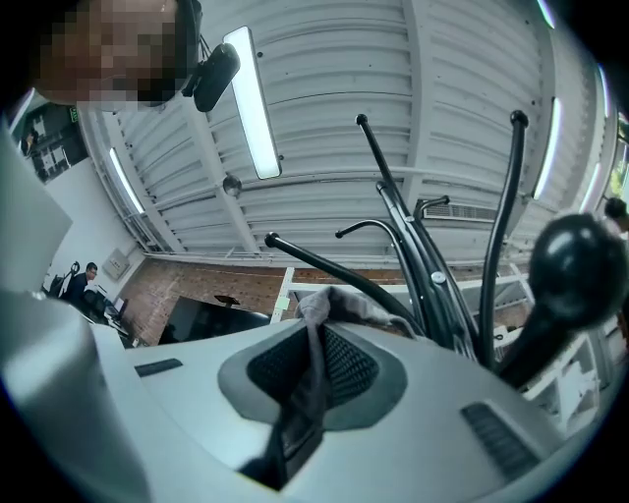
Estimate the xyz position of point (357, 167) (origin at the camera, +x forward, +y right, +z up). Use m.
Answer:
(1.104, 0.333, 0.660)

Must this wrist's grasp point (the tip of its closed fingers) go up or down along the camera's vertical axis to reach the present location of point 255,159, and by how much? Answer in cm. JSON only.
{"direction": "up", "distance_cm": 74.8}

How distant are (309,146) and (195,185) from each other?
1.630m

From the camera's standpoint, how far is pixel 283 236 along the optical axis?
6.799 ft

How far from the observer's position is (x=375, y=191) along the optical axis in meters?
1.476

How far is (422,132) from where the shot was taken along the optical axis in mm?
843

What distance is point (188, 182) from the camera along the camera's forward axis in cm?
157.3

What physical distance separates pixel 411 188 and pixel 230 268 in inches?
97.15

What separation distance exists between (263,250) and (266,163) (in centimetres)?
152.2

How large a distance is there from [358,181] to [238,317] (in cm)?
166.8

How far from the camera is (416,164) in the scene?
40.74 inches

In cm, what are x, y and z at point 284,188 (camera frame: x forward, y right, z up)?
(158.6, -36.0, 67.7)

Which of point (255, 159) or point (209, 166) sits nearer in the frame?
point (255, 159)

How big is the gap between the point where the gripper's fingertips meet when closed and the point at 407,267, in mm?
132

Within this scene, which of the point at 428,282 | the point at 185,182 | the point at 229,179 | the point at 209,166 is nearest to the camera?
the point at 428,282

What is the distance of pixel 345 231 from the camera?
37.2 cm

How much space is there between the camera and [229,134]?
46.48 inches

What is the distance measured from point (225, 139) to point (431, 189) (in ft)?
7.509

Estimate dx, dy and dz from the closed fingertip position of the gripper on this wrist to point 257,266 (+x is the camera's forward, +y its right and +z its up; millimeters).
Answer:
(1893, -816, -209)

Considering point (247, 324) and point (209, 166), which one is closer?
point (247, 324)

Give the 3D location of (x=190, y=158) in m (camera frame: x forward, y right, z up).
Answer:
(1.344, -1.572, 1.116)

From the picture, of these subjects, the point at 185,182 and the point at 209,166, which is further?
the point at 185,182

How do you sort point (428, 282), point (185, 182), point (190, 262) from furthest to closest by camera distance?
point (190, 262) → point (185, 182) → point (428, 282)

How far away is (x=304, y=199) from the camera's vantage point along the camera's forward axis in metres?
1.662

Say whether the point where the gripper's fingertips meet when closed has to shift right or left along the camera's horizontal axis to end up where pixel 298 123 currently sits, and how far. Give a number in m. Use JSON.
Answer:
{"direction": "left", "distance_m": 0.157}

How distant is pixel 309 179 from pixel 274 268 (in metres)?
1.210

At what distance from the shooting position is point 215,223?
202.0 centimetres
